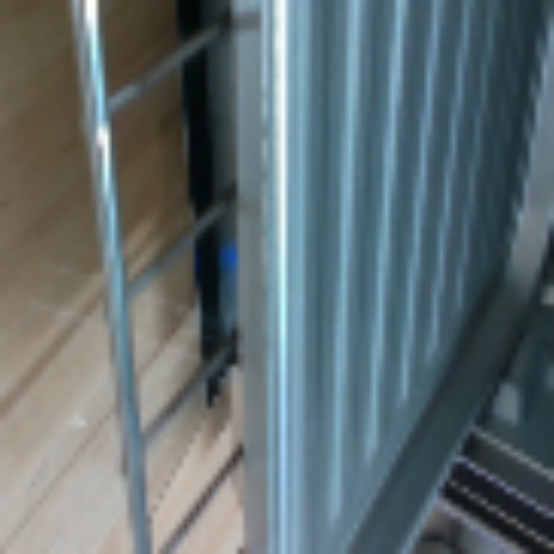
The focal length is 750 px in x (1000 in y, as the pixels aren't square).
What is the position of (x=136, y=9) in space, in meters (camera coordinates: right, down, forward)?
(-0.044, -0.063, 0.234)

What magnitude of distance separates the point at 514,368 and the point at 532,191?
0.173 ft

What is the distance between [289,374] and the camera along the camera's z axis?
0.165 m

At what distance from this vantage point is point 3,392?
221mm

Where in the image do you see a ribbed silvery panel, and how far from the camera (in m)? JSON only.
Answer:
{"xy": [404, 185], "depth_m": 0.201}

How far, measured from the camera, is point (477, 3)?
0.714ft

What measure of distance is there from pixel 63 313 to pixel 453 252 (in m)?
0.127

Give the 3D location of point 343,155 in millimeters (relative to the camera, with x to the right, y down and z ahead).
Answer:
(15, -20, 167)

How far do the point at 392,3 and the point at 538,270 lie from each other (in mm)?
162

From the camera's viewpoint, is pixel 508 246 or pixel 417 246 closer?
pixel 417 246

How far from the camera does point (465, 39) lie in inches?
8.49

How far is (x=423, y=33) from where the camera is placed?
19.0 centimetres

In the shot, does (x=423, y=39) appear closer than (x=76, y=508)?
Yes

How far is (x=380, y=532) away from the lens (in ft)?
0.751

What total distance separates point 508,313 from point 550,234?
0.031m

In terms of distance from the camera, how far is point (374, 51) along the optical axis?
0.169 metres

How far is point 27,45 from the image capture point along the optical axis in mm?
201
